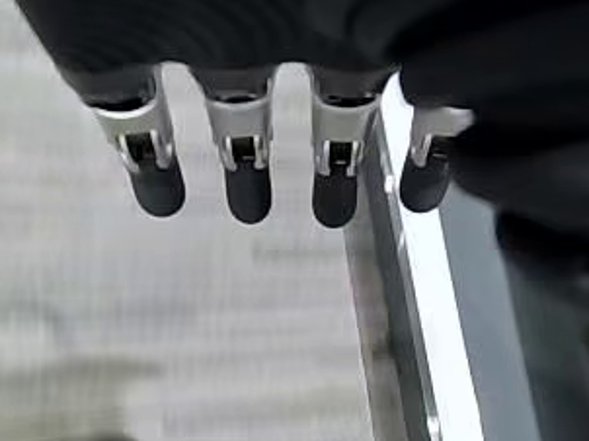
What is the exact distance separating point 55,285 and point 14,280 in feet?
0.122

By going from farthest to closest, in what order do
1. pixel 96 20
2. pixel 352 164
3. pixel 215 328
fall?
pixel 215 328
pixel 352 164
pixel 96 20

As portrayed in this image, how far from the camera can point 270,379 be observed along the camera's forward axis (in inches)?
24.87

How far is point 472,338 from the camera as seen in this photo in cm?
53.8

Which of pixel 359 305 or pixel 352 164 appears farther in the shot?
pixel 359 305

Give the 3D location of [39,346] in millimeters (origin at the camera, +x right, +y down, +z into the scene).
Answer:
(-246, 123, 589)

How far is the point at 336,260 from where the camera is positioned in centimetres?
69.8

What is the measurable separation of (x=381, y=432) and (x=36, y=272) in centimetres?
39.5

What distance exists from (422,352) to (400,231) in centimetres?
11.9

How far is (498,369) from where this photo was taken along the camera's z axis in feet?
1.763

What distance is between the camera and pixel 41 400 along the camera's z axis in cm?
57.4

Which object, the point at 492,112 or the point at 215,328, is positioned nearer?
the point at 492,112

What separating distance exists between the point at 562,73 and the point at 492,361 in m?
0.528

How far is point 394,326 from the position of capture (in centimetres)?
65.2

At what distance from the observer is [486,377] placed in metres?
0.530

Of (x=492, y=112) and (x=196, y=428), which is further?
(x=196, y=428)

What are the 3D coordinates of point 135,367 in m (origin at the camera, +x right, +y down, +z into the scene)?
(-0.160, 0.148, 0.603)

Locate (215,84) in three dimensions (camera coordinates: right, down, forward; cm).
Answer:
(-1.7, -2.8, 13.2)

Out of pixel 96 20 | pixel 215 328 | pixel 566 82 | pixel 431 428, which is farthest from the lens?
pixel 215 328

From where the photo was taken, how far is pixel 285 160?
724 mm

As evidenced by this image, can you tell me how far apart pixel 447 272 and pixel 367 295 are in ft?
0.517

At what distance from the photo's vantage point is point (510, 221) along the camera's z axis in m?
0.065

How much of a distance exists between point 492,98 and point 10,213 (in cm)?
64.1
